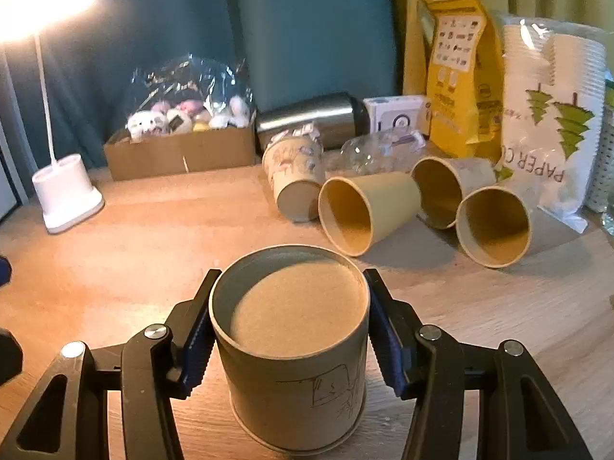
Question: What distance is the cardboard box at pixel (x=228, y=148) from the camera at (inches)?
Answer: Roughly 17.6 inches.

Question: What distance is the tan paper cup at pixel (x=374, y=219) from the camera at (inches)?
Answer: Roughly 9.0 inches.

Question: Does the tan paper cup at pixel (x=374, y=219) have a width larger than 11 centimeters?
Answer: no

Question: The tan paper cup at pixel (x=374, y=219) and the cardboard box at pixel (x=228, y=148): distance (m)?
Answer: They're about 0.289 meters apart.

